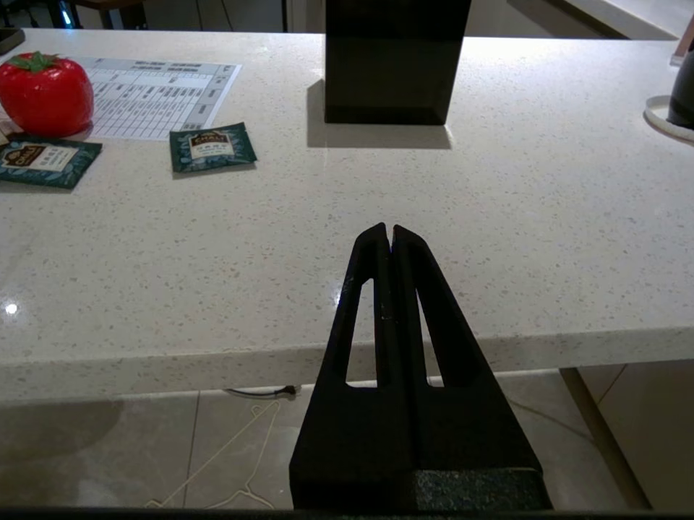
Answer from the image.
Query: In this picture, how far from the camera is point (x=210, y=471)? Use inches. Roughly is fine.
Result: 43
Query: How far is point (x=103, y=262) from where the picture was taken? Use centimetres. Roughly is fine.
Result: 33
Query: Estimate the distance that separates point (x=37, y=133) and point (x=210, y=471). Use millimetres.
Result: 888
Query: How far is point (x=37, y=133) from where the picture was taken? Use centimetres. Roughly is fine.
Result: 44
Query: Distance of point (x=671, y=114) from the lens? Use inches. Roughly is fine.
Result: 22
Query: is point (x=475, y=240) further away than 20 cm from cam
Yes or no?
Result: Yes
